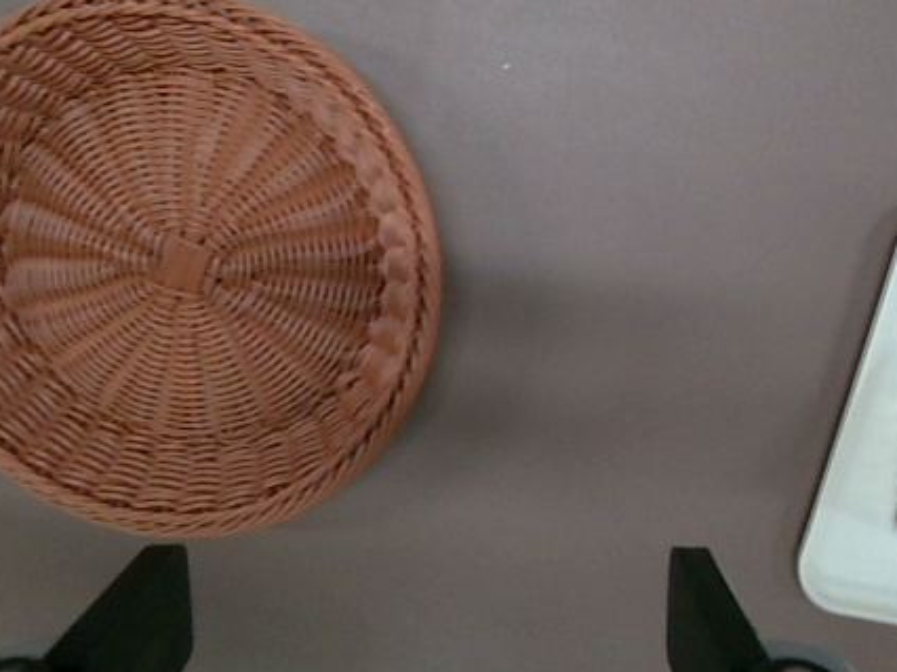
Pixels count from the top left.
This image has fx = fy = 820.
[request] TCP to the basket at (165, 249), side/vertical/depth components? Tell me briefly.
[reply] 0.174 meters to the left, 0.029 meters up and 0.310 meters forward.
